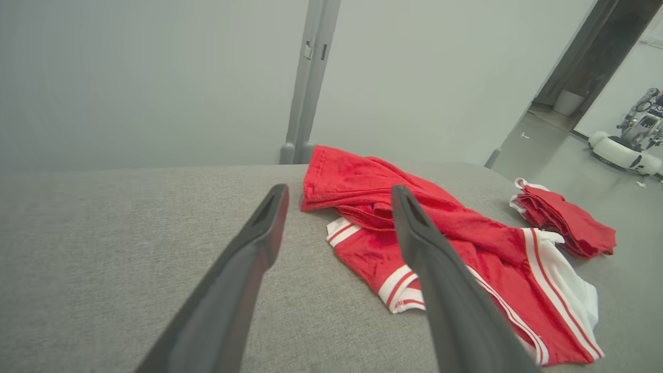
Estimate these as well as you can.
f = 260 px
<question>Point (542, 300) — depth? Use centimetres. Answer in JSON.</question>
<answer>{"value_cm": 28.1}</answer>
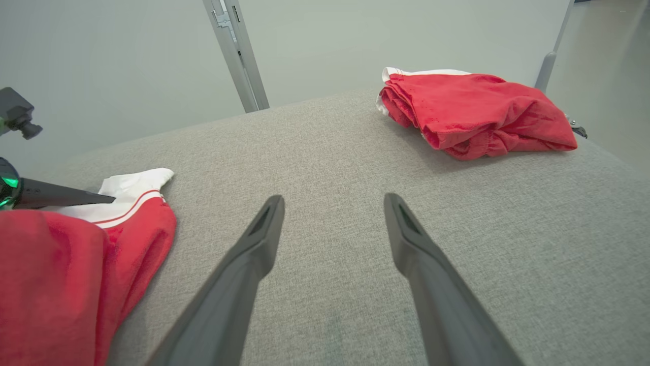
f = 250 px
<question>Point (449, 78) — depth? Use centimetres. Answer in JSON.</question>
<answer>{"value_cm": 29.6}</answer>
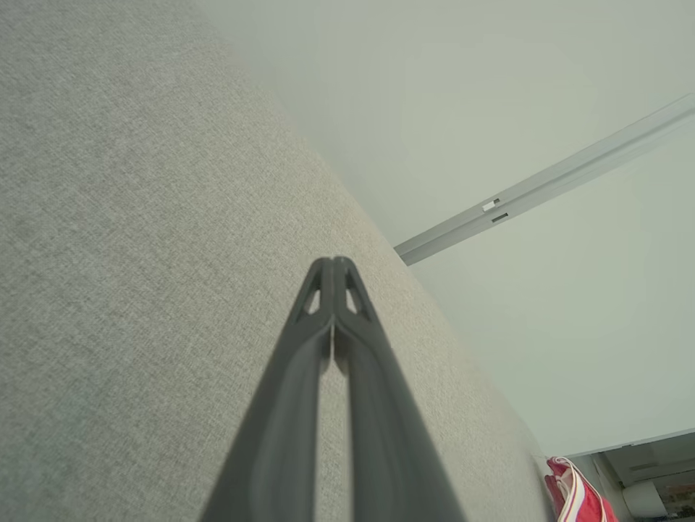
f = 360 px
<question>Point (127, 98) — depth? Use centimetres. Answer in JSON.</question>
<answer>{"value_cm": 20.1}</answer>
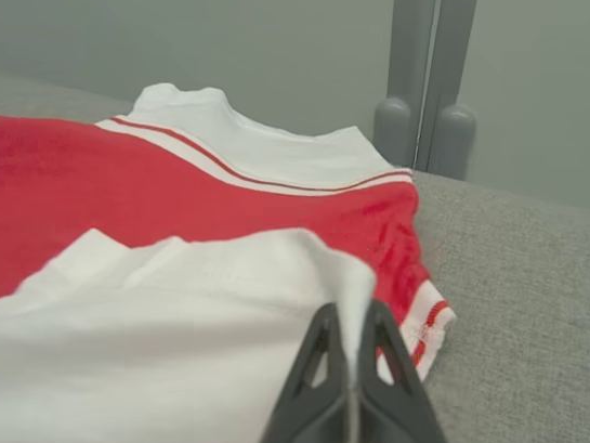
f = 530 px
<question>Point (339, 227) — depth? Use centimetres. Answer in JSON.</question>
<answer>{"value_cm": 20.5}</answer>
